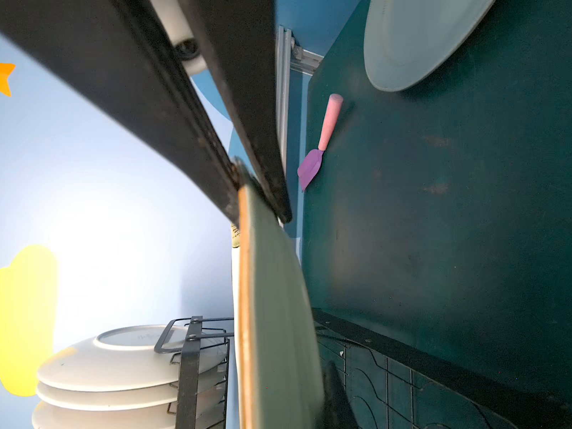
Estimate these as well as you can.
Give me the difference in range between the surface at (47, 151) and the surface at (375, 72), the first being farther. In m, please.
~0.138 m
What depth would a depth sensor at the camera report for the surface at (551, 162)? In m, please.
~0.167 m
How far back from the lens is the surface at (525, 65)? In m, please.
~0.192 m
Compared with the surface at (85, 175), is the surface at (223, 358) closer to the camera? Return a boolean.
True
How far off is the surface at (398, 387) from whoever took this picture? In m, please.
~0.263 m
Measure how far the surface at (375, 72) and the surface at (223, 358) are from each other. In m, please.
~0.416 m
